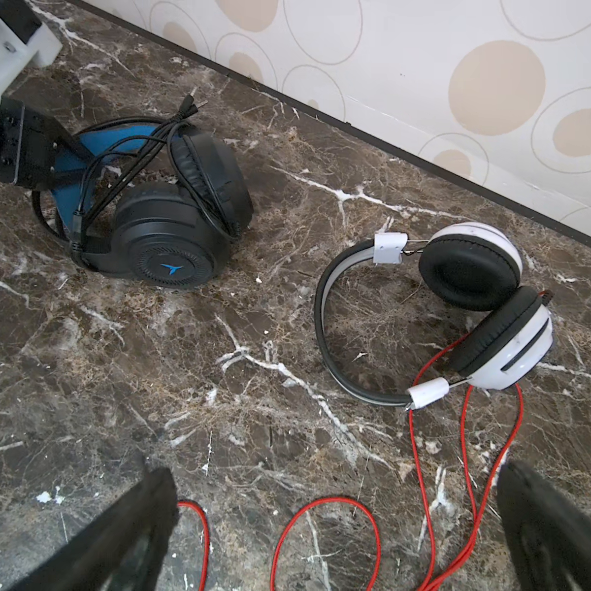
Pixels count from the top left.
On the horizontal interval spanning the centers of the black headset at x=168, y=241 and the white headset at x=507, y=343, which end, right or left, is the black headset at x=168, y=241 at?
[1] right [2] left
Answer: [2] left
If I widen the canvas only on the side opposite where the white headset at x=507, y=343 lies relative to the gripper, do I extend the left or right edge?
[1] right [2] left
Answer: [2] left
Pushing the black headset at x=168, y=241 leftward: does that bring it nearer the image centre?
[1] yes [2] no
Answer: [2] no
